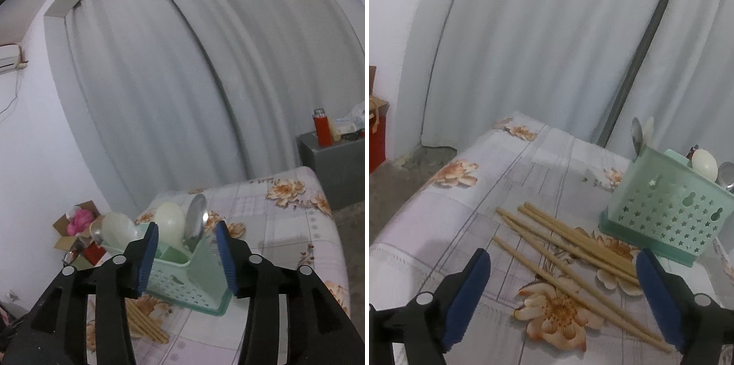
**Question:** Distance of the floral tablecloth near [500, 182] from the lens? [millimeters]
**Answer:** 329 millimetres

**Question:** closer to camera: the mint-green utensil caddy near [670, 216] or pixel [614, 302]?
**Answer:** pixel [614, 302]

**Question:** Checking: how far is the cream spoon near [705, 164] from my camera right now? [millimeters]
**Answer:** 277 millimetres

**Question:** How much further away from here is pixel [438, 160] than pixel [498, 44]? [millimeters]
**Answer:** 207 millimetres

